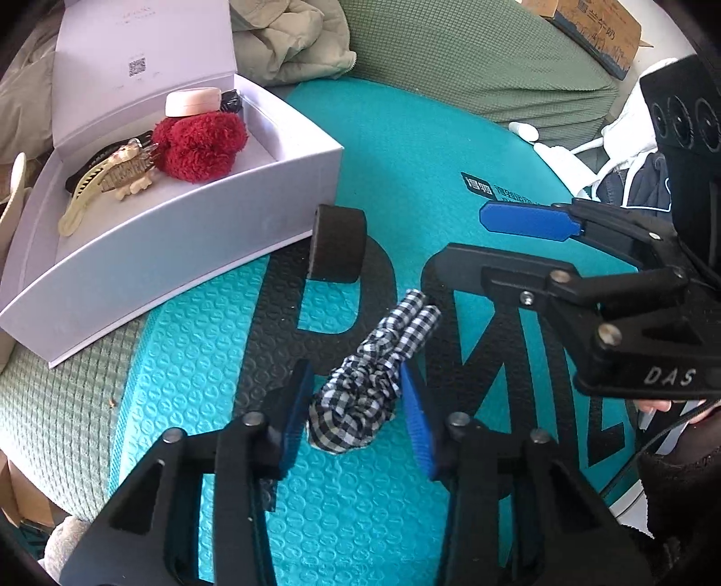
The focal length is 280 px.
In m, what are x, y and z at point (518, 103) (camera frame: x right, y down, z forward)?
(0.380, -0.435, 0.455)

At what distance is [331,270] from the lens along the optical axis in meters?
0.140

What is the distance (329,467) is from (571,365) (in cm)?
19.3

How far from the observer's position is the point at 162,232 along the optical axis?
0.102 meters

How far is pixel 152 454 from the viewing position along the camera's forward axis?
5.3 centimetres

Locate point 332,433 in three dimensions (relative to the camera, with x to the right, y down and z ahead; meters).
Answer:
(-0.009, 0.053, 0.092)

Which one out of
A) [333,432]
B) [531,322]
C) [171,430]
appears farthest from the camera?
[531,322]

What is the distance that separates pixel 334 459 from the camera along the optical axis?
4.31 inches

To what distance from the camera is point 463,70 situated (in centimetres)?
41.6

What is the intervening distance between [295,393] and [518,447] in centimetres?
7.6

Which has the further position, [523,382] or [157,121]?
[157,121]

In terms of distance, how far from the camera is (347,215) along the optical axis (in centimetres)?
13.9

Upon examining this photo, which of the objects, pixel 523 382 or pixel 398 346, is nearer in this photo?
pixel 398 346

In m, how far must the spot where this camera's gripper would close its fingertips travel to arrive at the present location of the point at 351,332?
0.022

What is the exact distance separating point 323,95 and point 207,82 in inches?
7.06

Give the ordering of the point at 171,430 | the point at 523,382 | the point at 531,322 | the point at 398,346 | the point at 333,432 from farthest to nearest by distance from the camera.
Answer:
the point at 531,322
the point at 523,382
the point at 398,346
the point at 333,432
the point at 171,430

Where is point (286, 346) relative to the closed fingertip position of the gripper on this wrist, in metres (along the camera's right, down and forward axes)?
(-0.035, -0.006, 0.005)

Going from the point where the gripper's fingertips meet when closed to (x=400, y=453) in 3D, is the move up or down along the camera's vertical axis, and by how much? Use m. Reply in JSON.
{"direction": "down", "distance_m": 0.044}

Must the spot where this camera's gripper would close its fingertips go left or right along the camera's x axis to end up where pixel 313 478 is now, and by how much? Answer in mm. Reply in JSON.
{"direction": "left", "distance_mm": 19}

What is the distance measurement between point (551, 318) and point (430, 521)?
111 millimetres

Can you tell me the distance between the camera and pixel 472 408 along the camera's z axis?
137 millimetres

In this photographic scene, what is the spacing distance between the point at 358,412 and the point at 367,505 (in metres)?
0.051

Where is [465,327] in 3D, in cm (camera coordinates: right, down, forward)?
(7.0, 2.4, 16.6)

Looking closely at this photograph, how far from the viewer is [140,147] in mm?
146

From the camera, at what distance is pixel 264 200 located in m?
0.131

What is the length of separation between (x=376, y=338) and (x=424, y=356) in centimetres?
3.8

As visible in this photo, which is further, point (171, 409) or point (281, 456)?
point (171, 409)
